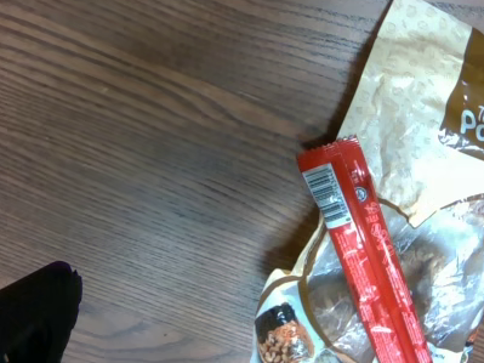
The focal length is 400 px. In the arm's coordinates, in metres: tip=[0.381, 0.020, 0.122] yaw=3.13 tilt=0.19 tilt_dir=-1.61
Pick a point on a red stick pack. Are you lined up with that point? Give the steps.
Red stick pack: pixel (334, 168)
Spot straight below the gripper: (278, 146)
Offset right in the picture ≈ 0.028 m
Offset up in the picture ≈ -0.006 m
Picture right, in the arm's axes = (cos(yaw), sin(yaw)) = (cos(3.13), sin(3.13)) = (-1.000, 0.012)
Picture up, in the arm's axes = (-sin(yaw), cos(yaw)) = (-0.012, -1.000)
Move = offset right × picture right + offset up × picture up = 0.028 × (-1.000, 0.012) + (-0.006) × (-0.012, -1.000) = (-0.028, 0.006) m
Goal = tip + move = (0.381, 0.020) + (-0.028, 0.006) = (0.353, 0.026) m
Length of the move = √((-0.028)² + 0.006²) = 0.029 m
Lined up (within 0.02 m)? 0.029 ≥ 0.02, so no
